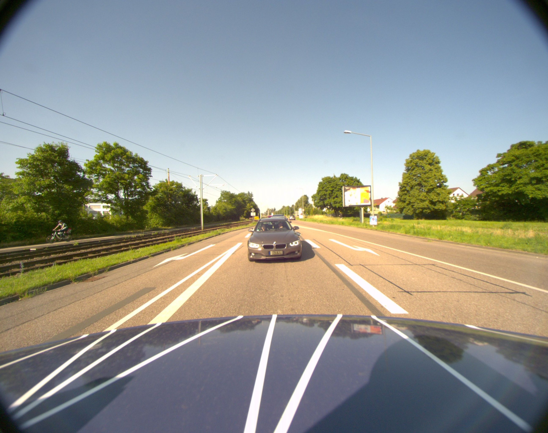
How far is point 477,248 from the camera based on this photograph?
8.67 m

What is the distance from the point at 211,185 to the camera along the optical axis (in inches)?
987

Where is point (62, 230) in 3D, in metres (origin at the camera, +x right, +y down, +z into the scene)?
(-17.68, 1.00, 15.97)

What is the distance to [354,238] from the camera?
515 inches

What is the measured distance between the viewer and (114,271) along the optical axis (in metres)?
6.55

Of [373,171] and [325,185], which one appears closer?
[373,171]

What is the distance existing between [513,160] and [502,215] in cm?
1477

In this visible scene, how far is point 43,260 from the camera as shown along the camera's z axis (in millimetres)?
9268

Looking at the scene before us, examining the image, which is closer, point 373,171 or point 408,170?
point 373,171

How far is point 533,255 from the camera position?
22.3 feet

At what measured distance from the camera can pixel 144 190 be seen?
25.8m

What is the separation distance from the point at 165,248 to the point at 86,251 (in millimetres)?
5360

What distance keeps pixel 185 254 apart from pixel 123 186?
2463 centimetres

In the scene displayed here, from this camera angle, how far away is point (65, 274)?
6.00m

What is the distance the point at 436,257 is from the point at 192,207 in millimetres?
42518

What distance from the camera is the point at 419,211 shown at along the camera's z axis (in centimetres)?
3924

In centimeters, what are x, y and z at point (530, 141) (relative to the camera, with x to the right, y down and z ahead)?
(3446, -1031, 2591)

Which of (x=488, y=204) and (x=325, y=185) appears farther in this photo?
(x=325, y=185)

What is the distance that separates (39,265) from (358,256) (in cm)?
1317

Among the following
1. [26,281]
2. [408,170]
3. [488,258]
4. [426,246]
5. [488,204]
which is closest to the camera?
[26,281]

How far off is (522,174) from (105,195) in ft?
168

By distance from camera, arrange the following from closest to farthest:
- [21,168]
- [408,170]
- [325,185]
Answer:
1. [21,168]
2. [408,170]
3. [325,185]

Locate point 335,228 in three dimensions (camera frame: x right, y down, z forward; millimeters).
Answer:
(6987, 1149, 22181)
